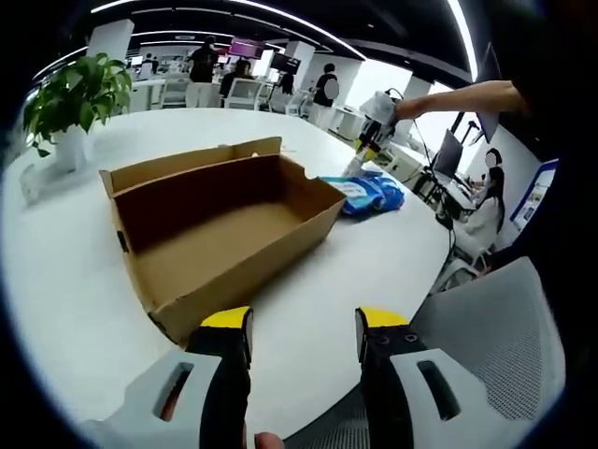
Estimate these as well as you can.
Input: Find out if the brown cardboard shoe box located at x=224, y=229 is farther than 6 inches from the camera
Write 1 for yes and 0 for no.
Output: 1
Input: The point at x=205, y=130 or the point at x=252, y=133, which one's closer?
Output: point at x=205, y=130
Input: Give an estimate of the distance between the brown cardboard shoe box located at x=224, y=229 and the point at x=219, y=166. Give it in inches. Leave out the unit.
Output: 3.7
